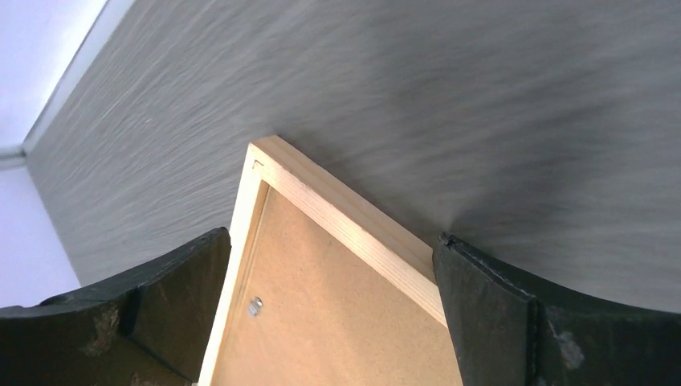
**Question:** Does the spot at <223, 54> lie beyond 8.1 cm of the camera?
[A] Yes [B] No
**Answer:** A

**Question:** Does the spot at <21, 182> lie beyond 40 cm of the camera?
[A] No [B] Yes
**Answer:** B

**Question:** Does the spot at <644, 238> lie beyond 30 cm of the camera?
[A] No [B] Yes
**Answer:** A

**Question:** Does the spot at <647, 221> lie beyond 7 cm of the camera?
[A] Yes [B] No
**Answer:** A

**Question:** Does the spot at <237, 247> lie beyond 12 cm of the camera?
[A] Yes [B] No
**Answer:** A

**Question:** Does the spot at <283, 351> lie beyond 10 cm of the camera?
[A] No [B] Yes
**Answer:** B

